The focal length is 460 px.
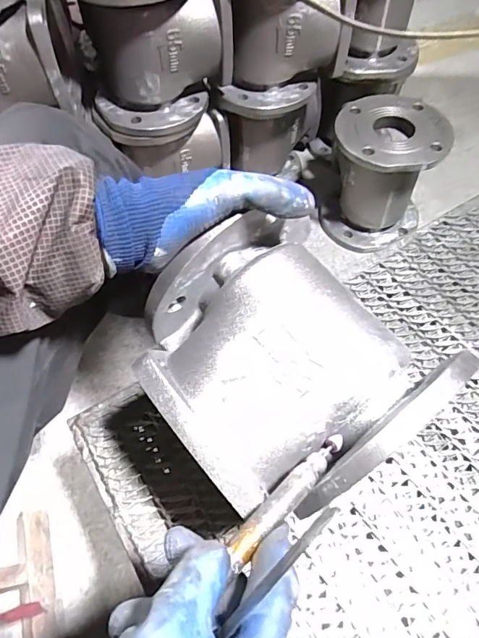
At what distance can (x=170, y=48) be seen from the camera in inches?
24.65

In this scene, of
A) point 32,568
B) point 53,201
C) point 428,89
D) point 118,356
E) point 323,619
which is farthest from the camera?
point 428,89

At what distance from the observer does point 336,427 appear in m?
0.315

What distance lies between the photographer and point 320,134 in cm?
94.9

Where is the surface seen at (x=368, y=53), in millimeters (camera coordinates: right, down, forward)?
(215, -441, 758)

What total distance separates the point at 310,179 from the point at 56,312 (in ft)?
2.421

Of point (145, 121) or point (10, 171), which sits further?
point (145, 121)

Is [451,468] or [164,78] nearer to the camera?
[451,468]

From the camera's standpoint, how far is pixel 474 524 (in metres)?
0.404

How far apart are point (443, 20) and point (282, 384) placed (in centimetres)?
130.8

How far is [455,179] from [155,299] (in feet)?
2.627

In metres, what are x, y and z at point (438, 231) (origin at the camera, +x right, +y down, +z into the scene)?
(0.253, -0.112, 0.579)

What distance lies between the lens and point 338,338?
1.056 feet

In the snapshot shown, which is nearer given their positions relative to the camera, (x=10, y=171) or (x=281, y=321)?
(x=10, y=171)

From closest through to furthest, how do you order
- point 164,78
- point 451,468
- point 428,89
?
point 451,468, point 164,78, point 428,89

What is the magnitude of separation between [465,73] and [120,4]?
2.868 feet

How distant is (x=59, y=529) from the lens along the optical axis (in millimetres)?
591

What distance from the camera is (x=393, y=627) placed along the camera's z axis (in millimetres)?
363

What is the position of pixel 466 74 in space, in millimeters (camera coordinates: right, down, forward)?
(531, -574, 1067)

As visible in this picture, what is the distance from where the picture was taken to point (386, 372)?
1.032 feet

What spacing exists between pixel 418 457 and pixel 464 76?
1001 mm

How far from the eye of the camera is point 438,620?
366 mm

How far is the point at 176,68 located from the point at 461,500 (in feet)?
2.128
